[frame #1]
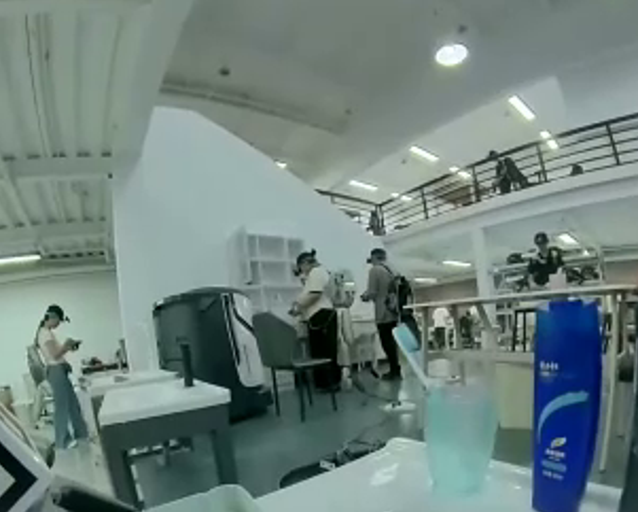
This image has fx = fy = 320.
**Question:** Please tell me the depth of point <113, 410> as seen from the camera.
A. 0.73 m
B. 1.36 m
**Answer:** A. 0.73 m

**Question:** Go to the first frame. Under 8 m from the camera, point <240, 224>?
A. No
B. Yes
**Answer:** B. Yes

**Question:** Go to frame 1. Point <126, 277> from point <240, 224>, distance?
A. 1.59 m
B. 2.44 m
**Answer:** A. 1.59 m

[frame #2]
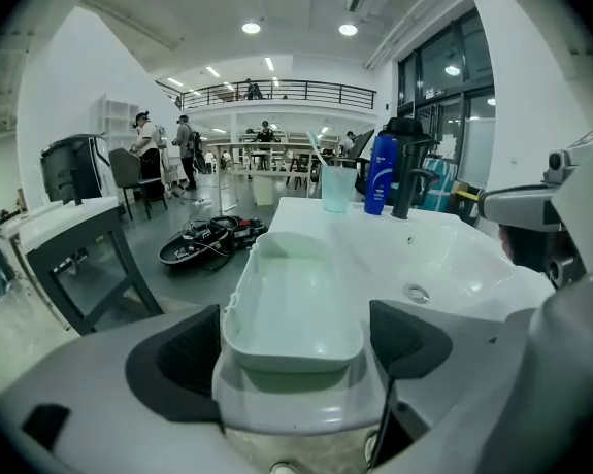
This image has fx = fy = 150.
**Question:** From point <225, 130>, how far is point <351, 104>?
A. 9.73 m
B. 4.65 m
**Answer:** B. 4.65 m

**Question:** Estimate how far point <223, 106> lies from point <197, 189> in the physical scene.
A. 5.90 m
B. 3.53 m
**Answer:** B. 3.53 m

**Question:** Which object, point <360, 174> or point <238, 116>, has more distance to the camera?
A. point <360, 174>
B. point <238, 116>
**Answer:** B. point <238, 116>

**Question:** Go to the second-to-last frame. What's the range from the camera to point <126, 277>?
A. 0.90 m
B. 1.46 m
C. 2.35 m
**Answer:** C. 2.35 m

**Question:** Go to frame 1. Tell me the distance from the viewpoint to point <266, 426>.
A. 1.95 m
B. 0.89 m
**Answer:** A. 1.95 m

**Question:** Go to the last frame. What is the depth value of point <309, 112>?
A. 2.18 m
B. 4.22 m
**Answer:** B. 4.22 m

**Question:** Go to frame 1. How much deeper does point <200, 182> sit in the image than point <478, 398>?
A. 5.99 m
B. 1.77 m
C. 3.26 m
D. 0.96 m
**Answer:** C. 3.26 m

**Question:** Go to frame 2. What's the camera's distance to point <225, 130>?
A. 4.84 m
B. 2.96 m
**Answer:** A. 4.84 m

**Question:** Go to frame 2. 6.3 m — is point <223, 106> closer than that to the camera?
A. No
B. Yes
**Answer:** B. Yes

